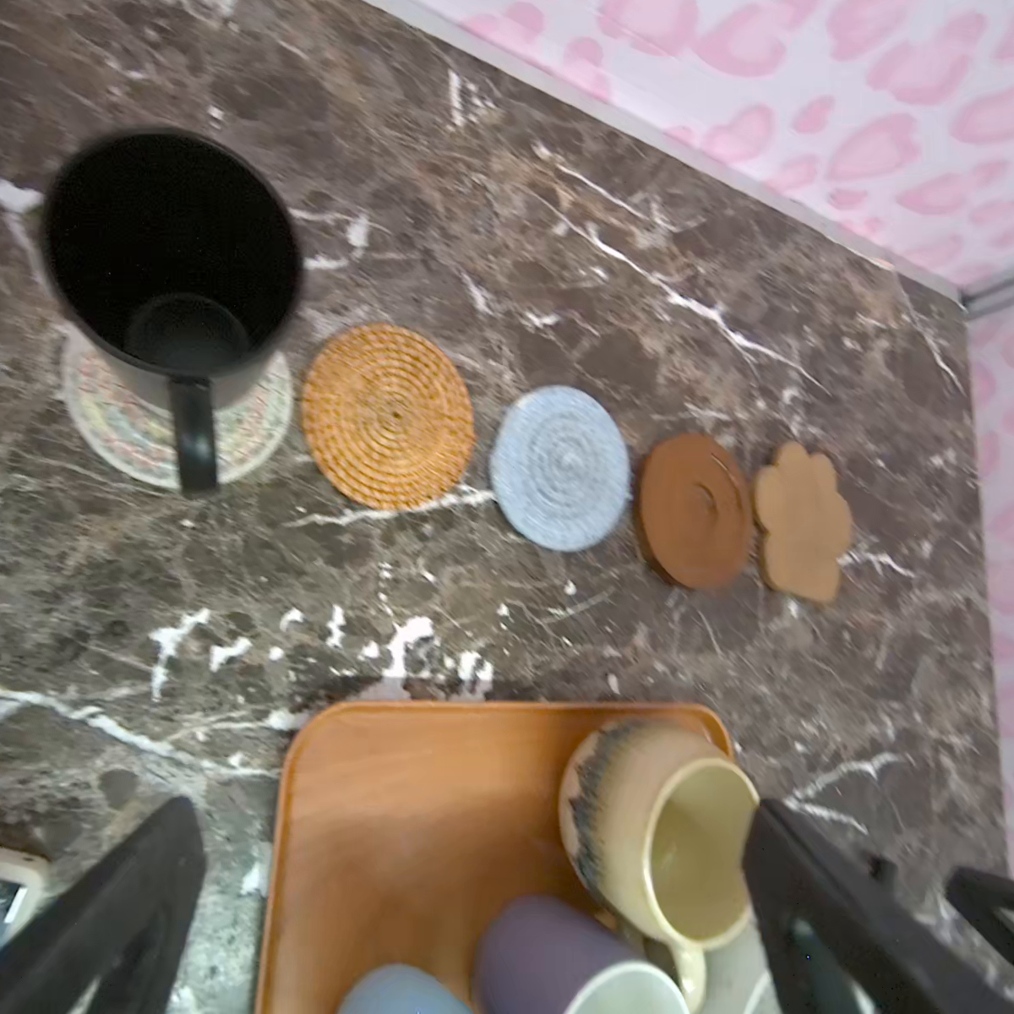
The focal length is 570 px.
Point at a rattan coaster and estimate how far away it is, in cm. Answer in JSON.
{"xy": [384, 392], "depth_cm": 34.2}
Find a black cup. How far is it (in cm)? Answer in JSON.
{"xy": [171, 244], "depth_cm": 26.1}
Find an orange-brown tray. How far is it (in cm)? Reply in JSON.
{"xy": [418, 790], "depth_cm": 32.0}
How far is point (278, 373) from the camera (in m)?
0.32
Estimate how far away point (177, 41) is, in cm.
32.5
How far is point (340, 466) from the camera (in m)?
0.33
